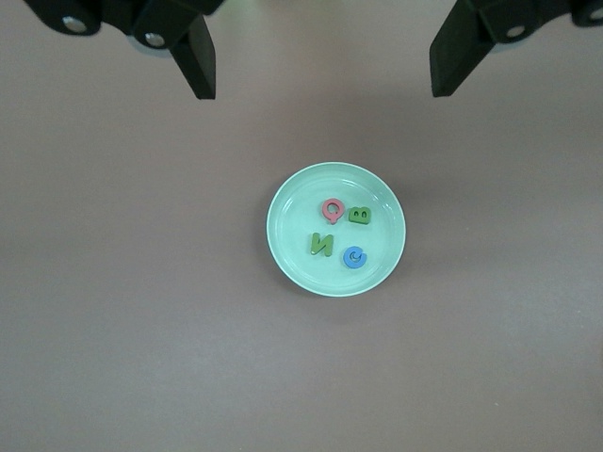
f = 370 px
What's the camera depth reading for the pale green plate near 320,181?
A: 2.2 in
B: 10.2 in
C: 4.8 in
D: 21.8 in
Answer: D: 21.8 in
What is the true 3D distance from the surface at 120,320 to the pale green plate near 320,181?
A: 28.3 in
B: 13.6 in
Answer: B: 13.6 in
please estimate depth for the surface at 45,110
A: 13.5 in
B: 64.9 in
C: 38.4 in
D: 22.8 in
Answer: D: 22.8 in
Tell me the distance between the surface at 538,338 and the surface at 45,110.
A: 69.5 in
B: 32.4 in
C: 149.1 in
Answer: B: 32.4 in
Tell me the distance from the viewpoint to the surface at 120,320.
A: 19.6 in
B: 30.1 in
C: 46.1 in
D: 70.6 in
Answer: A: 19.6 in
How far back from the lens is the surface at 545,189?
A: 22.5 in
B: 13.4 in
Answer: A: 22.5 in
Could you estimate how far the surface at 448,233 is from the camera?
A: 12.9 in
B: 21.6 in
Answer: B: 21.6 in
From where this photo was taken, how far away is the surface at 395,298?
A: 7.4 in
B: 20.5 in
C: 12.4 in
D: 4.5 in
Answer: B: 20.5 in
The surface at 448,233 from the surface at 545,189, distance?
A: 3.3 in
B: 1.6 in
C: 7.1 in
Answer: C: 7.1 in
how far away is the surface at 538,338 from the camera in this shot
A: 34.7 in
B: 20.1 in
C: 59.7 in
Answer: B: 20.1 in
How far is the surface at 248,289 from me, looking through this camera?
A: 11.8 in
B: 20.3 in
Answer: B: 20.3 in
